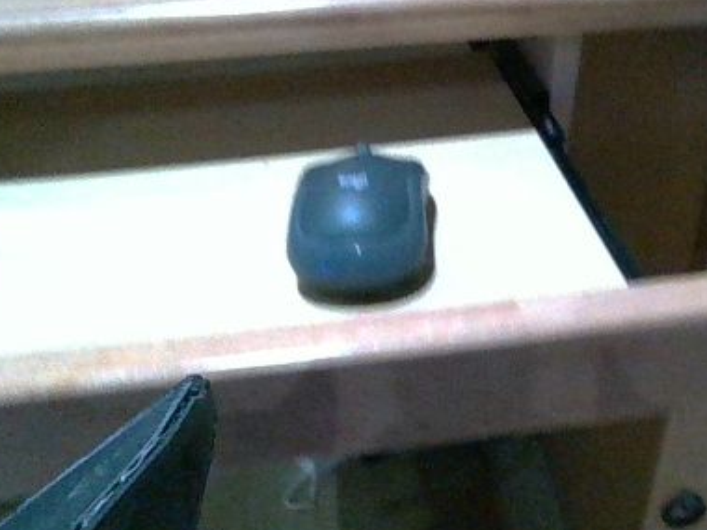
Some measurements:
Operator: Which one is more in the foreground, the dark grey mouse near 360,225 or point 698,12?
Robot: the dark grey mouse near 360,225
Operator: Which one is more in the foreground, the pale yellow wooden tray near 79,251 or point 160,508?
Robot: point 160,508
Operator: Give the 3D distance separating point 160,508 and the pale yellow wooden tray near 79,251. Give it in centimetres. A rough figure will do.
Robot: 27 centimetres
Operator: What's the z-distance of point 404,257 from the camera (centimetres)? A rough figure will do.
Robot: 28 centimetres
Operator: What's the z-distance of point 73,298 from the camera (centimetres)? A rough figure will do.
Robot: 31 centimetres
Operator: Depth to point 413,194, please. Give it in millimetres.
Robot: 294 millimetres
